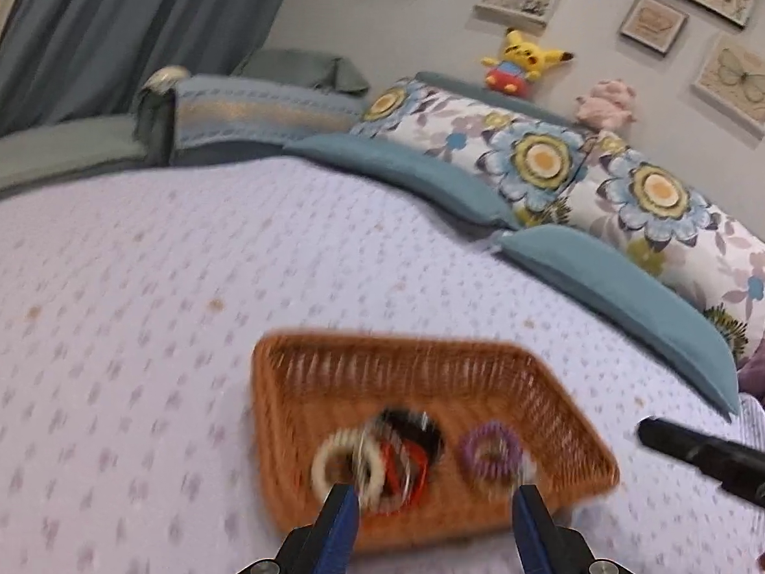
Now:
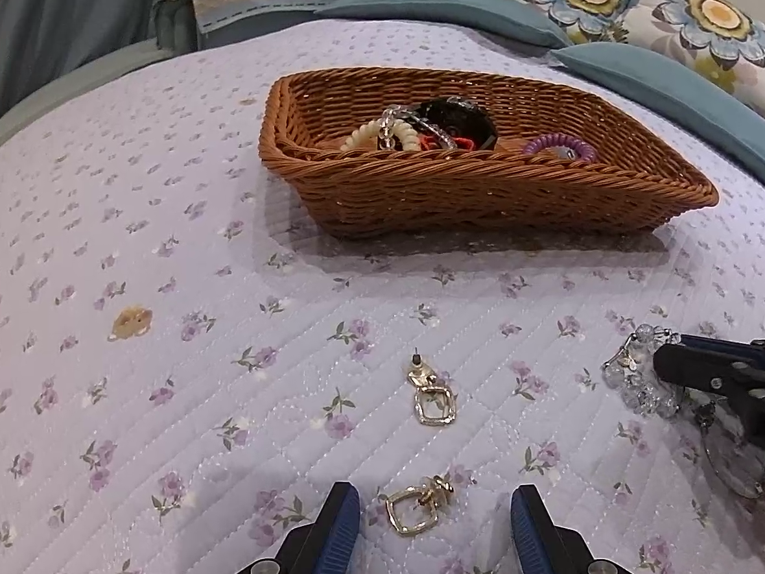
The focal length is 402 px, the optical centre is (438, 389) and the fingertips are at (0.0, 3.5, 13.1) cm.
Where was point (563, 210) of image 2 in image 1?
[488, 522]
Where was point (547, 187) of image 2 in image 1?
[478, 515]
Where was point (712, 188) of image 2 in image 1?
[616, 471]
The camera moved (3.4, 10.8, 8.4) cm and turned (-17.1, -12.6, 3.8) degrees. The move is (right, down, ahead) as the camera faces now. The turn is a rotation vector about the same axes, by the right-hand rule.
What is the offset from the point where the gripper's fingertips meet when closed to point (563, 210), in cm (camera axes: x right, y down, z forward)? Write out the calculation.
Match in image 1: (488, 522)
Lens distortion: too large to triangulate
Depth by eye ~ 20.8 cm
Right of the camera ~ 7.2 cm
Down from the camera ~ -10.4 cm
Offset = (right, down, depth) - fingertips = (7.2, -10.4, 20.8) - (0.0, 3.5, 13.1) = (7.2, -13.9, 7.7) cm
Would the fingertips close on that exact spot? no
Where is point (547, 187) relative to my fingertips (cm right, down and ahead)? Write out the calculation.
Match in image 1: (478, 515)
Lens distortion: too large to triangulate
Depth by eye ~ 16.9 cm
Right of the camera ~ 5.2 cm
Down from the camera ~ -9.6 cm
Offset = (right, down, depth) - fingertips = (5.2, -9.6, 16.9) - (0.0, 3.5, 13.1) = (5.2, -13.1, 3.8) cm
Would the fingertips close on that exact spot? no
